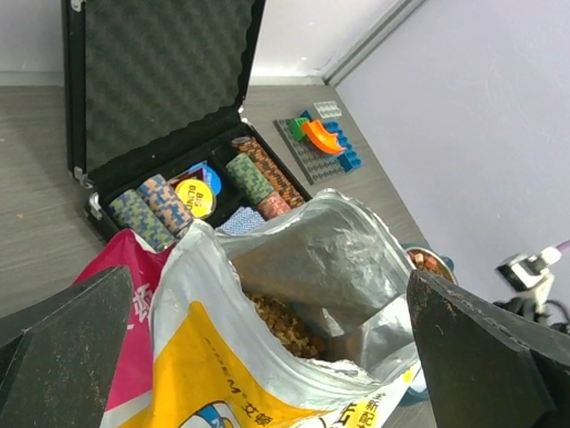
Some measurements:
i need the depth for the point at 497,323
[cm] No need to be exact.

~10 centimetres.

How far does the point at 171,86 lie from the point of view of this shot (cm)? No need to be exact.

~56 centimetres.

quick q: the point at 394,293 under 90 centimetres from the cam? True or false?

True.

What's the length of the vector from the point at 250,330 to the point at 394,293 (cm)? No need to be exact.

~18 centimetres.

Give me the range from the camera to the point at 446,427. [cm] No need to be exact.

~12 centimetres.

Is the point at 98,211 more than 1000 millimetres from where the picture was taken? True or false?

False.

